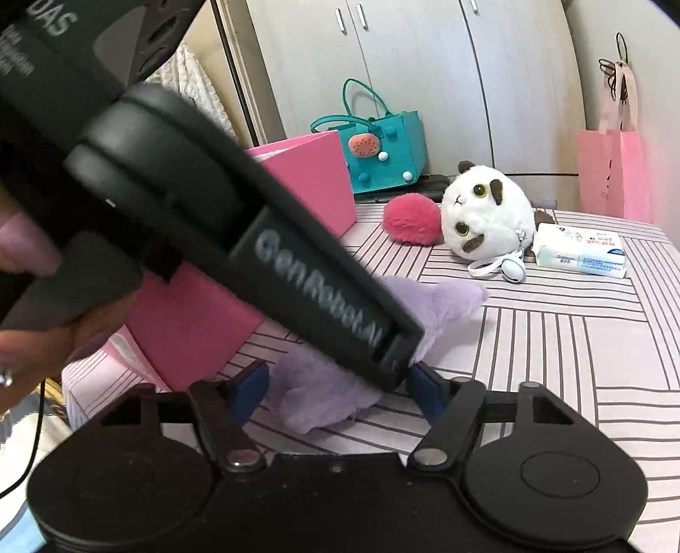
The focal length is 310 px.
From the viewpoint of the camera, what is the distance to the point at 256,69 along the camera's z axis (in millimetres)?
1042

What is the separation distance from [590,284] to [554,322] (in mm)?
61

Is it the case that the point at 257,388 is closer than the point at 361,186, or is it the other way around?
the point at 257,388

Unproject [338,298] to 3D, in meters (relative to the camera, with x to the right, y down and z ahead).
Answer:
(0.001, 0.001, 0.068)

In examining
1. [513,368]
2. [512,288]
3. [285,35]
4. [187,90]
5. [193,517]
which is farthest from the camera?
[187,90]

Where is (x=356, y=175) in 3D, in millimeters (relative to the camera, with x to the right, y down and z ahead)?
(59, -343, 865)

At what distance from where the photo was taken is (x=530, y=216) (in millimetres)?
210

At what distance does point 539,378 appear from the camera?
0.135 metres

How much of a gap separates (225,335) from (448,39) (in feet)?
3.325

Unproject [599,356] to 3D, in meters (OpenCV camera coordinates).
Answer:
(0.149, 0.034, 0.130)

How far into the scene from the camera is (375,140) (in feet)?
2.520

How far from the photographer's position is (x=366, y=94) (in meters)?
0.873

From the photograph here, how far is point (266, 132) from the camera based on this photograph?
3.904 ft

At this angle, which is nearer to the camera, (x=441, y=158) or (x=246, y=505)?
(x=246, y=505)

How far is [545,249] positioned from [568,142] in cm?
89.8

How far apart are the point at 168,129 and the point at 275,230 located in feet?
0.086

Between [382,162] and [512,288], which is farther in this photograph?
[382,162]

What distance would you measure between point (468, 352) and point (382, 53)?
99.7 centimetres

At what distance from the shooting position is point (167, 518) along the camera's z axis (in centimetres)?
3.7

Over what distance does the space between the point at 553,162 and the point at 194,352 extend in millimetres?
1092

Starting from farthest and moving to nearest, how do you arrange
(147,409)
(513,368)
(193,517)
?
(513,368) > (147,409) > (193,517)

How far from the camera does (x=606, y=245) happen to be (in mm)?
174

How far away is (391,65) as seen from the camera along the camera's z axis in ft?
2.589
